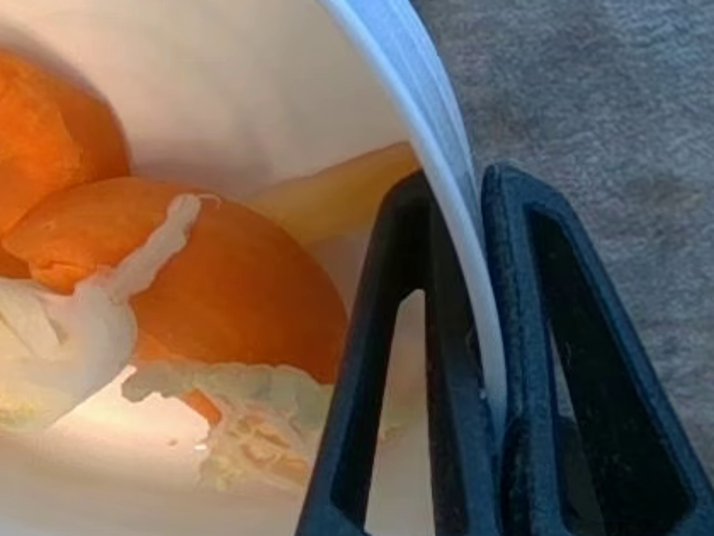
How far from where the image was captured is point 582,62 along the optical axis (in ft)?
2.252

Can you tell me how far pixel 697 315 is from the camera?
74.2 centimetres

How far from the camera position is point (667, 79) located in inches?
26.85

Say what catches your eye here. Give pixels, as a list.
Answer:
- scraps [60,252]

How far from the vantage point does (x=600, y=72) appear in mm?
687
